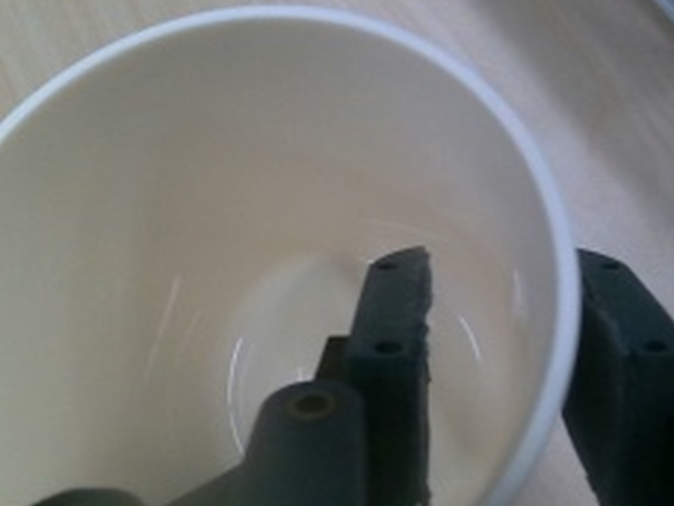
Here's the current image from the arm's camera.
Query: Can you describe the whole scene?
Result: A pale cup with a smooth, shiny inside fills most of the view, and it looks empty. One dark gripper jaw reaches inside the cup while the other is outside the rim. The surface around the cup is light and looks like wood.
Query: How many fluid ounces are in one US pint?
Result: 16 US fluid ounces
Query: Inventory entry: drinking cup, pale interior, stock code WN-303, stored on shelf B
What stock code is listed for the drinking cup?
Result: WN-303
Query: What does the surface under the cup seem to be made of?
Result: Light wood or wood-look laminate
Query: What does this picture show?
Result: It shows a close-up view into a pale, round cup with a dark gripper's jaws on either side of its rim.
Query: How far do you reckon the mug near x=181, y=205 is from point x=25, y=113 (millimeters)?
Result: Approximately 35 mm
